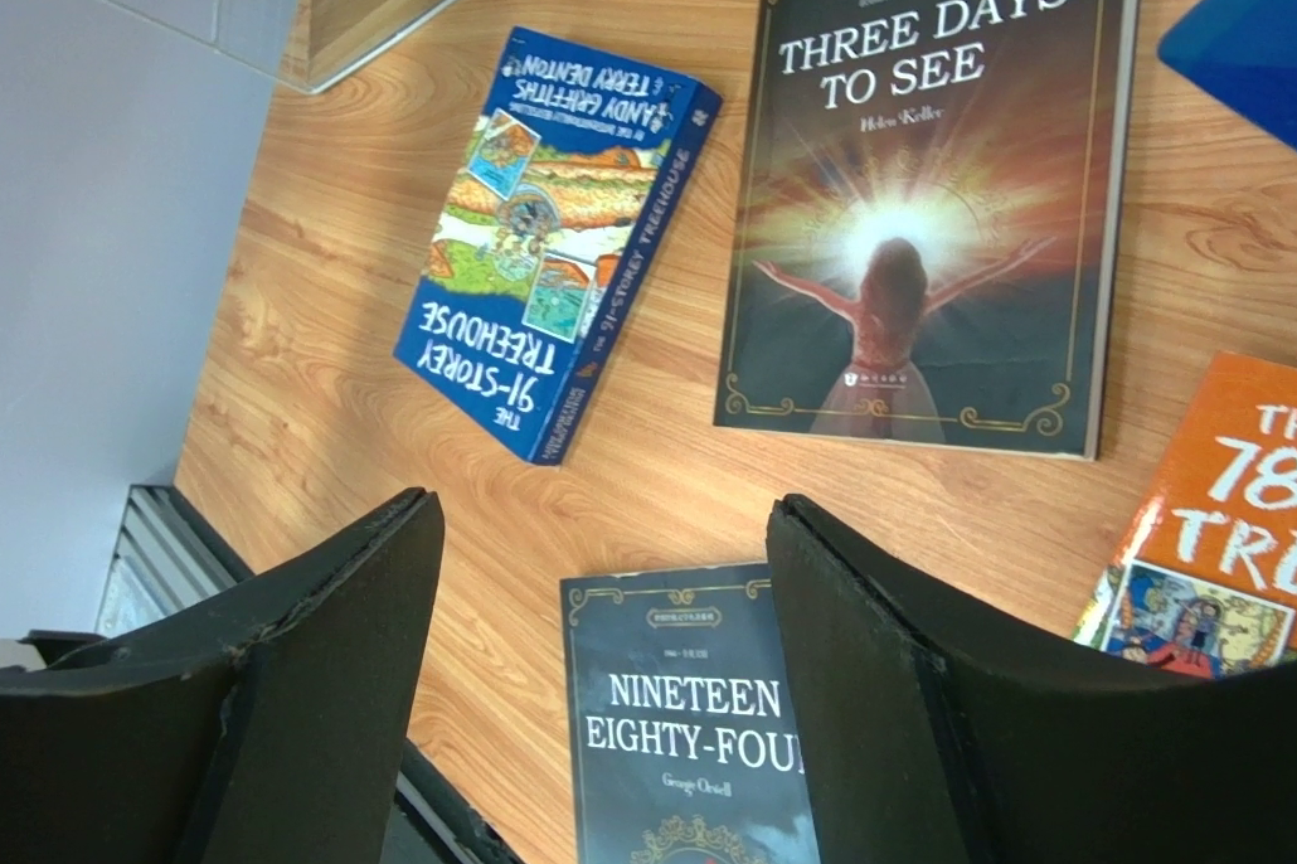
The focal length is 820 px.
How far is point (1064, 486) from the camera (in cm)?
26.9
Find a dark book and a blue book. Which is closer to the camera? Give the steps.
Dark book: pixel (916, 333), depth ≈ 29.6 cm
Blue book: pixel (591, 131), depth ≈ 39.8 cm
Comparison: 29.6 < 39.8
Closer: dark book
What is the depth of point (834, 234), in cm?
32.3
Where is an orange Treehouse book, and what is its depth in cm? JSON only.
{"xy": [1262, 569], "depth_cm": 21.4}
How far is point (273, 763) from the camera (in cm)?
8.1
